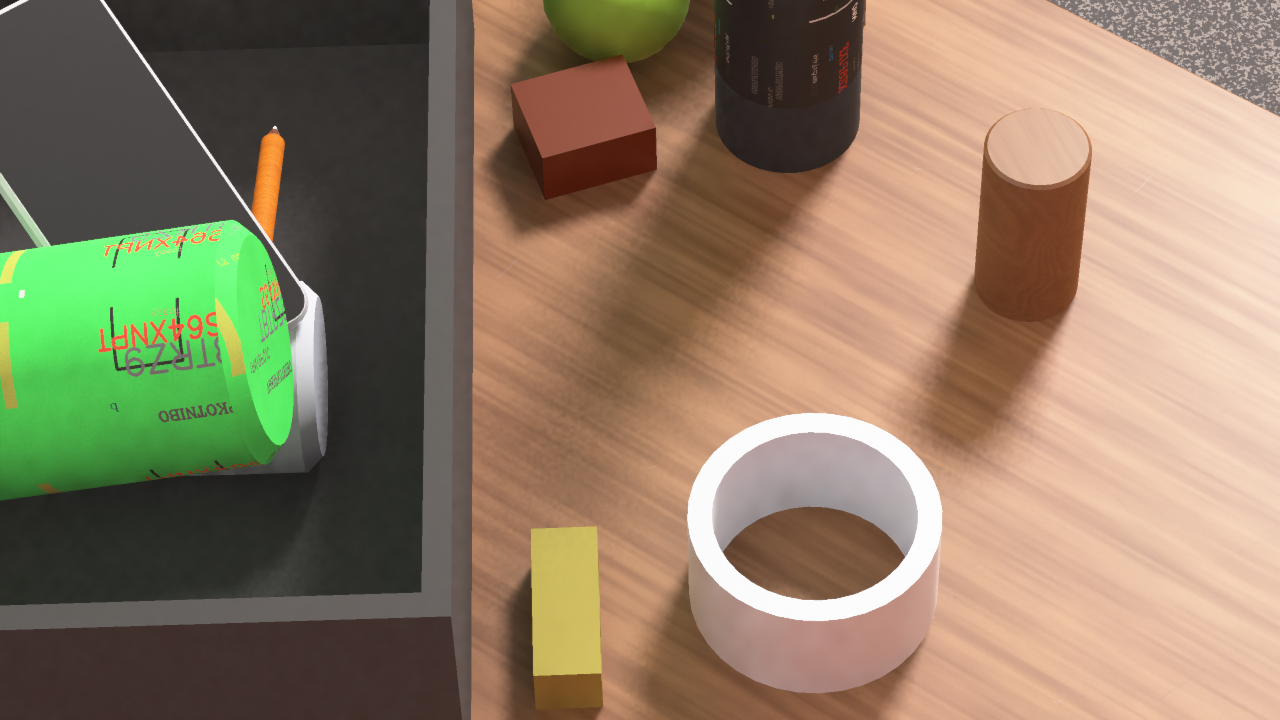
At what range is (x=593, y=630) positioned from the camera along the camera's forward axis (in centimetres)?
143.1

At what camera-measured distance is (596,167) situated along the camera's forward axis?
1582 millimetres

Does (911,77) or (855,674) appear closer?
(855,674)

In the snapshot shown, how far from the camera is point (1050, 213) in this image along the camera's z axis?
4.887 feet

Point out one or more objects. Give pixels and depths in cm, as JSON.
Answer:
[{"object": "cylinder", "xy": [1032, 214], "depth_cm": 149.0}]

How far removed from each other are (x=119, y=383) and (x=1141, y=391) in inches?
16.56

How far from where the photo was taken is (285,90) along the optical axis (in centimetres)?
162.3

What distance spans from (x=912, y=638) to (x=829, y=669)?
36 mm

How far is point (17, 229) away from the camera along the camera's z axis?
1580 mm

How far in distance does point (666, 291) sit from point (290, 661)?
28.6 cm

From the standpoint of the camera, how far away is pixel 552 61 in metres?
1.634

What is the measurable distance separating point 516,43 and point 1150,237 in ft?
0.922

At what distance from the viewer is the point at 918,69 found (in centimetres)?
162.7

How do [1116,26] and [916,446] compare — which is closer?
[916,446]

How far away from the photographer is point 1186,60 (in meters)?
2.520

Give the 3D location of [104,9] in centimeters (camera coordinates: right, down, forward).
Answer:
(-20.2, -13.2, 146.5)

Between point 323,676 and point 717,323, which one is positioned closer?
point 323,676

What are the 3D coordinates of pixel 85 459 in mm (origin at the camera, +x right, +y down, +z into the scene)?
(-192, 34, 1346)
